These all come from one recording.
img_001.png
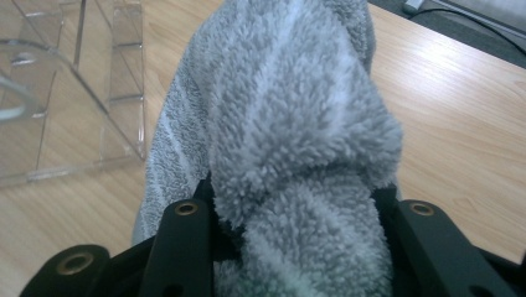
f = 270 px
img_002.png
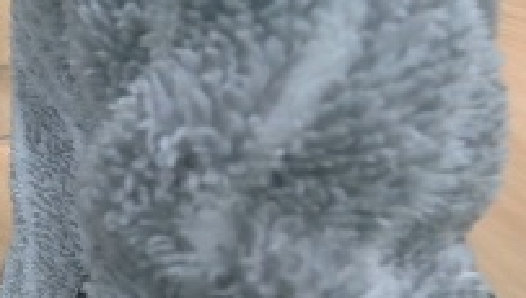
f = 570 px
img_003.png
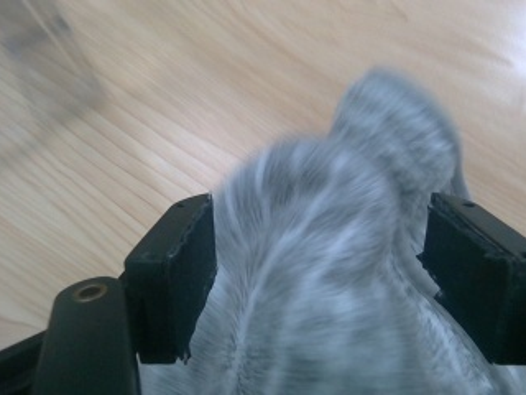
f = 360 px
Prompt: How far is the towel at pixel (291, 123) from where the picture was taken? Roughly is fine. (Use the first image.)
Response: 71 mm.

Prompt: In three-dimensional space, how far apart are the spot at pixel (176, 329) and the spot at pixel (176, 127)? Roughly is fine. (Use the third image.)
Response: 160 mm.

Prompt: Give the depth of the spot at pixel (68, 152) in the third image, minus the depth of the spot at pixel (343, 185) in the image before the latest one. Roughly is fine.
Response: 148 mm.

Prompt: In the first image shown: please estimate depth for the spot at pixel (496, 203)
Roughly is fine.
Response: 248 mm.

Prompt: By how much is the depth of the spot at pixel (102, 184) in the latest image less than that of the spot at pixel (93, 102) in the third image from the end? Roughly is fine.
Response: 82 mm.

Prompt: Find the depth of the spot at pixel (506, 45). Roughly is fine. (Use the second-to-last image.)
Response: 311 mm.

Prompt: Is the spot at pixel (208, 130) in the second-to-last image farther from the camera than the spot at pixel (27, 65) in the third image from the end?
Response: No.

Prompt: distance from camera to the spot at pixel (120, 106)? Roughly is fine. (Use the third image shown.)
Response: 223 mm.

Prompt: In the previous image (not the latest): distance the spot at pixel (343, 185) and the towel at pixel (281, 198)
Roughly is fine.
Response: 7 mm.

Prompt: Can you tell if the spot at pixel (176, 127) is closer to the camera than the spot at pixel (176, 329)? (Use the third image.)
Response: No.

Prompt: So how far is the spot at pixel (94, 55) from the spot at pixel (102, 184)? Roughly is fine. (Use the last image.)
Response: 99 mm.

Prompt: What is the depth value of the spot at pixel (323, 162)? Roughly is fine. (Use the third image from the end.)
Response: 69 mm.

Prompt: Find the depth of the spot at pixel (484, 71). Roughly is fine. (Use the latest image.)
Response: 208 mm.

